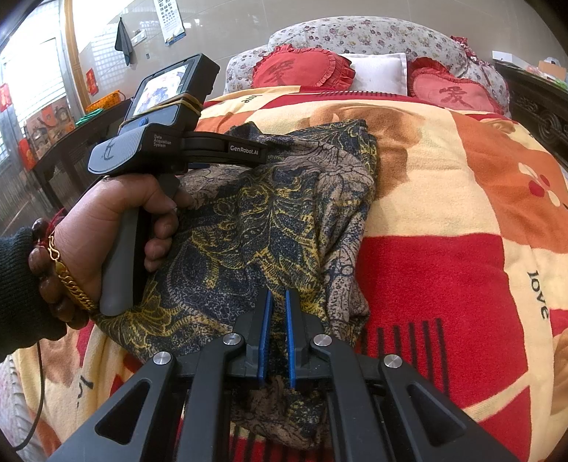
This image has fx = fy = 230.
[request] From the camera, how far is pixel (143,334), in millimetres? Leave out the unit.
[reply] 102
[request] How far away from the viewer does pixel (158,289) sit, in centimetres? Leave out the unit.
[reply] 12.7
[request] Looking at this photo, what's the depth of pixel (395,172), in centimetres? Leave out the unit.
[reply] 19.6
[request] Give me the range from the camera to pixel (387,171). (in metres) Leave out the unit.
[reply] 0.198
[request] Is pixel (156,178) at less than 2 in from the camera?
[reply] nope
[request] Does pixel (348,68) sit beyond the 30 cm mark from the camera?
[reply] yep
